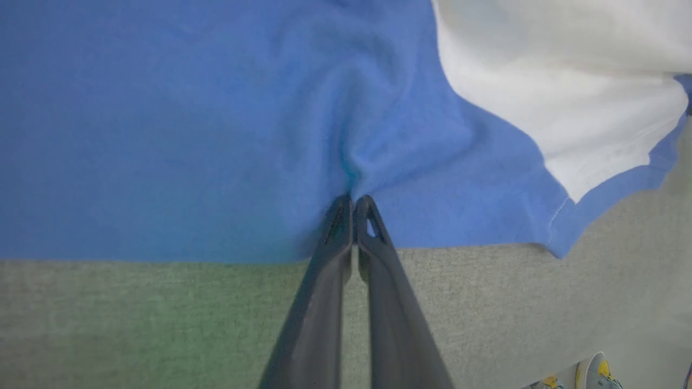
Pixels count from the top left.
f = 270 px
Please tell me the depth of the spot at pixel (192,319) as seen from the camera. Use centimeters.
The camera is 8.9 cm from the spot at pixel (192,319).
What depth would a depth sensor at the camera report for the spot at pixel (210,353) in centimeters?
Looks like 9.1 cm.
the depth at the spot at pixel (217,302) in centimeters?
Roughly 9.2 cm.
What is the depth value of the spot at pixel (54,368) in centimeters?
7.3 cm, roughly.
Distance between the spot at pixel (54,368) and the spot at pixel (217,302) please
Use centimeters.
Estimated: 4.9 cm.
